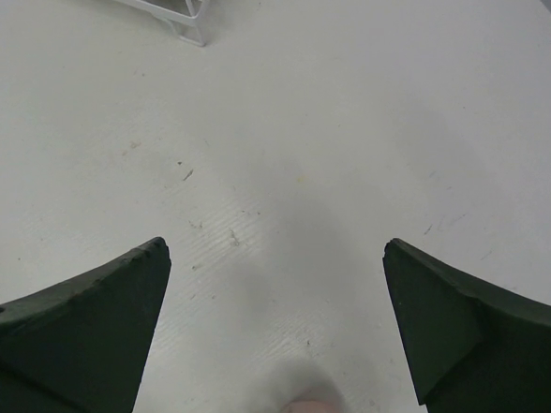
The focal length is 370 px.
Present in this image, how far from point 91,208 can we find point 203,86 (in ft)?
0.587

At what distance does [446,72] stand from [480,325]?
41.3 centimetres

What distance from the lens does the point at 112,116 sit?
0.399 metres

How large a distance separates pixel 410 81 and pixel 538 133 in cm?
15.8

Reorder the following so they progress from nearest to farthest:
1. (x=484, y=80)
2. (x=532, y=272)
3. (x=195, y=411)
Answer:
(x=195, y=411), (x=532, y=272), (x=484, y=80)

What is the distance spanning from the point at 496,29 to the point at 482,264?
27.9 centimetres

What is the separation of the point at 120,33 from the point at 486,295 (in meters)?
0.453

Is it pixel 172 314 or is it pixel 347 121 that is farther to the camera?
pixel 347 121

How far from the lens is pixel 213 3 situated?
42.0 cm

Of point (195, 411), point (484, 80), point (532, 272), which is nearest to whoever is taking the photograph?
point (195, 411)

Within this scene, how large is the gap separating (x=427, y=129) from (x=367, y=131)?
6.9 cm

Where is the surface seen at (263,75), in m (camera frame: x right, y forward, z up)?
(-0.013, 0.410, 0.148)

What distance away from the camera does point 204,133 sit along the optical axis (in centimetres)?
39.9

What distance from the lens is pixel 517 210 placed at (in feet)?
1.301

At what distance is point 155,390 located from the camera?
1.194ft

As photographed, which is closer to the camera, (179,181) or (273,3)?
(179,181)

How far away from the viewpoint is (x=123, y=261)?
11.5 cm

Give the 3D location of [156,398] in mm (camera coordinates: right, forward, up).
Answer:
(-118, 363, -191)

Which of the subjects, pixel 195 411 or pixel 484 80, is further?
pixel 484 80

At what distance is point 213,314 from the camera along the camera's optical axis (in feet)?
1.229

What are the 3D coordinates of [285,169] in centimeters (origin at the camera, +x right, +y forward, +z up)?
(1.1, 39.6, 4.0)

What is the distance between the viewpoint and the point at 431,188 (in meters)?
0.397

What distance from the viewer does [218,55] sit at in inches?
16.20
